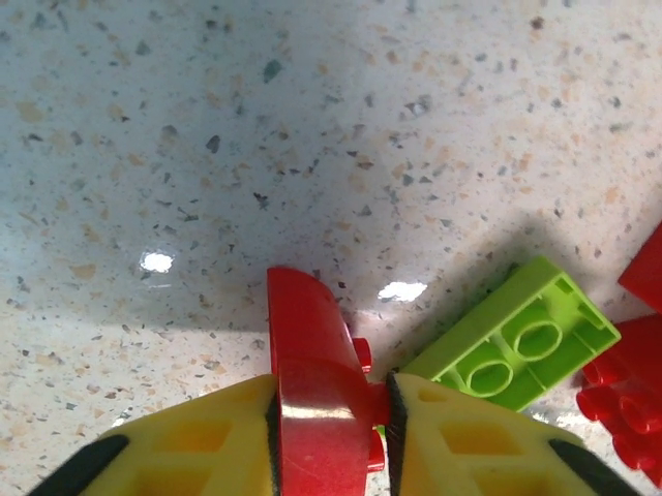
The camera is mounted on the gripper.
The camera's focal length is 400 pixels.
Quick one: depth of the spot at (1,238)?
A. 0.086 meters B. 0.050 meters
A
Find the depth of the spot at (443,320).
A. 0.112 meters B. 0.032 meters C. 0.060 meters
A
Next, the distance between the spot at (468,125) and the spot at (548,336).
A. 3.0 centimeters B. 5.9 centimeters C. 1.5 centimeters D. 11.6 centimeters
B
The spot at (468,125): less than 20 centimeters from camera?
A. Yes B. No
A
